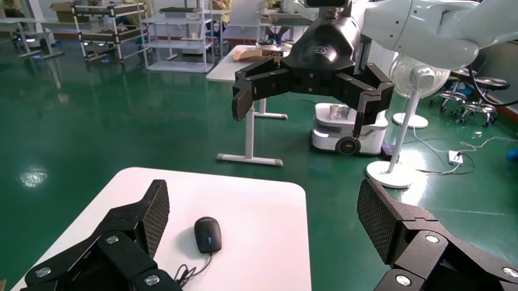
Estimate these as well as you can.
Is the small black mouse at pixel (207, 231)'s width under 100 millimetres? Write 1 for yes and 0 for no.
1

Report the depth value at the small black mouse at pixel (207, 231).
It's 629 millimetres away.

